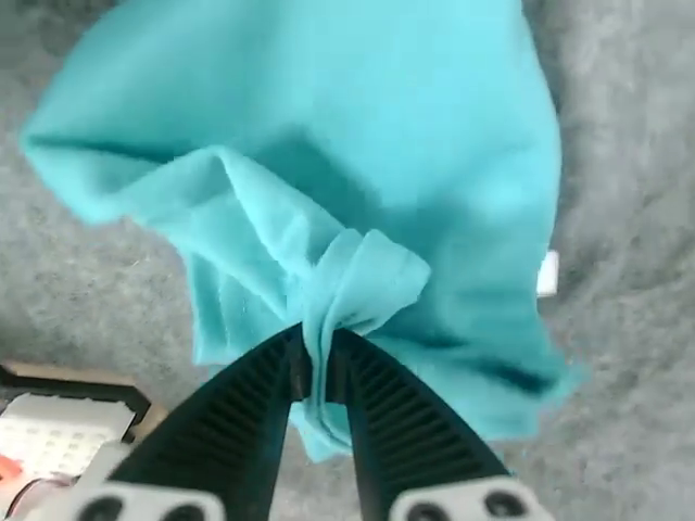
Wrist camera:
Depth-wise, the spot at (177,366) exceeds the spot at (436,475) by 132 mm.
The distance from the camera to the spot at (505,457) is 230 mm.
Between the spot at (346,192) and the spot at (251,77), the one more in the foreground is the spot at (251,77).
